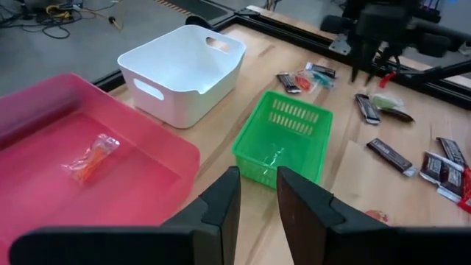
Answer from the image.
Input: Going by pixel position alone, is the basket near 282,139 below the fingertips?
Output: No.
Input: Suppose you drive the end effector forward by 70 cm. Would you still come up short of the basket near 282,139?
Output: No.
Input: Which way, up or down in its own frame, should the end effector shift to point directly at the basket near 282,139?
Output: Down.
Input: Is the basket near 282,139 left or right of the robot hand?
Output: Right.
